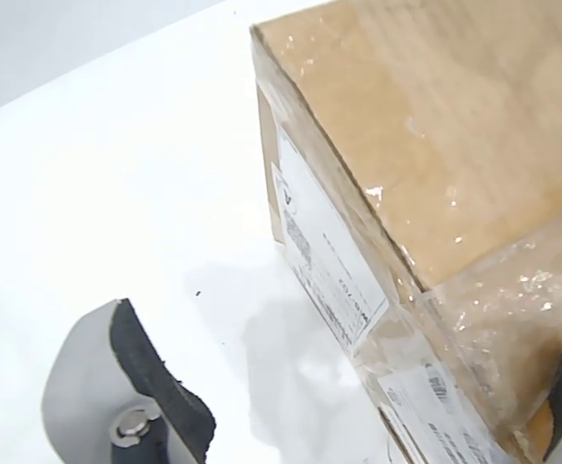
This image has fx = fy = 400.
### Taking 24cm as the threshold, is the spot at pixel [485, 234] beyond it from the camera? Yes or no?
no

### how far apart the spot at pixel [485, 234] and the spot at pixel [197, 155]
Use cm.
23.6

### distance from camera to the spot at pixel [53, 37] in cm?
44.7

### the depth at the spot at pixel [183, 197] in cm?
29.7

### How far is the spot at pixel [149, 46] from me, looking through this camera in cm?
34.8

### So how far is the spot at pixel [143, 59] from the spot at pixel [149, 46] in cm?
1.2

